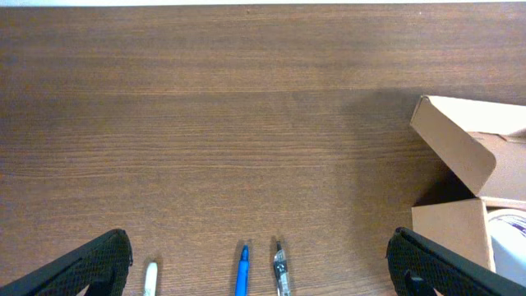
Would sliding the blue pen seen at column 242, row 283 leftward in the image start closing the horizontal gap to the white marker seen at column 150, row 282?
Yes.
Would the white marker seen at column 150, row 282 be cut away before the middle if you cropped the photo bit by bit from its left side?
Yes.
